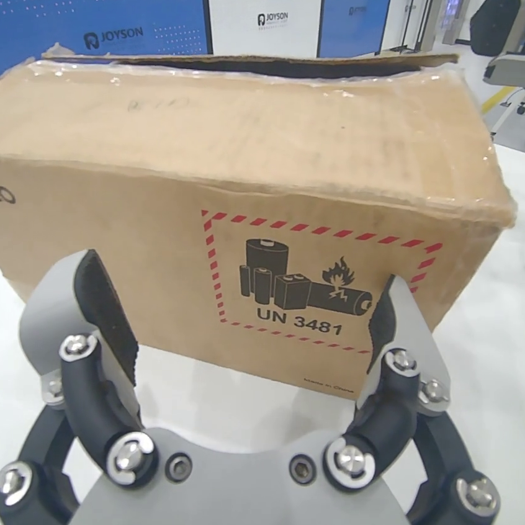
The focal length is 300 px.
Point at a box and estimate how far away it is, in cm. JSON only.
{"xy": [249, 213], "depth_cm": 11.2}
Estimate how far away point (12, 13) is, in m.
1.414
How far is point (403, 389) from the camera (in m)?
0.075
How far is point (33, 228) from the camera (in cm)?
15.3
